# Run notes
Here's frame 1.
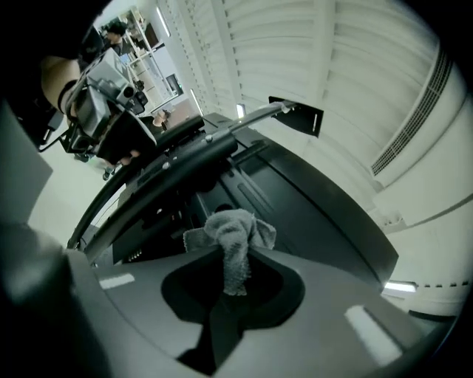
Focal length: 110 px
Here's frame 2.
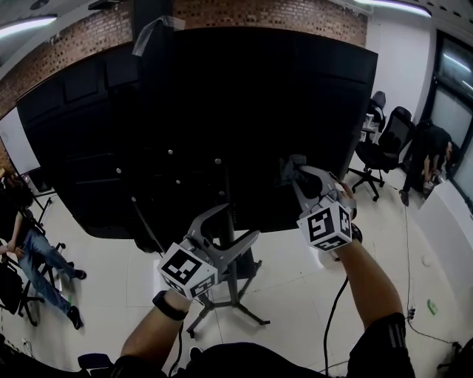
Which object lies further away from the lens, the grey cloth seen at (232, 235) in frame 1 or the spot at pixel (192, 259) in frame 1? The grey cloth seen at (232, 235) in frame 1
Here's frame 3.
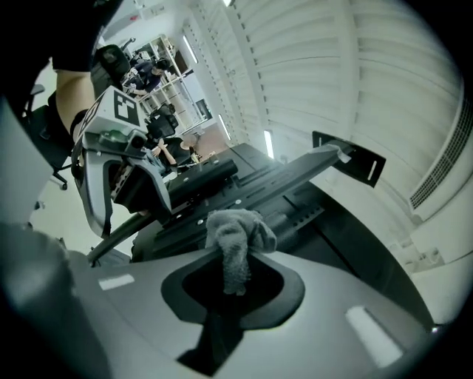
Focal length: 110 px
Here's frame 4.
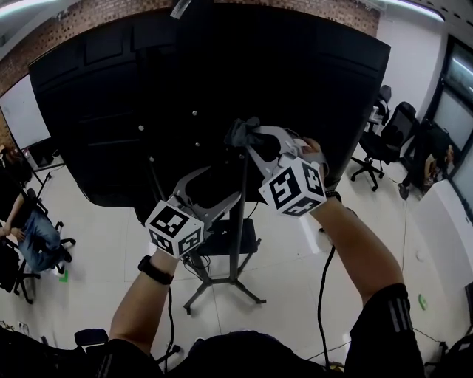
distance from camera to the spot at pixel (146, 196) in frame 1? 170 millimeters
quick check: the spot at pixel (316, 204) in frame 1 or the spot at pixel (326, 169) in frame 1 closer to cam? The spot at pixel (316, 204) in frame 1
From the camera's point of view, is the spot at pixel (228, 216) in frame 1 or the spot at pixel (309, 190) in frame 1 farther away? The spot at pixel (309, 190) in frame 1
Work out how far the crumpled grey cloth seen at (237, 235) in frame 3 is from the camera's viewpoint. 94 millimeters
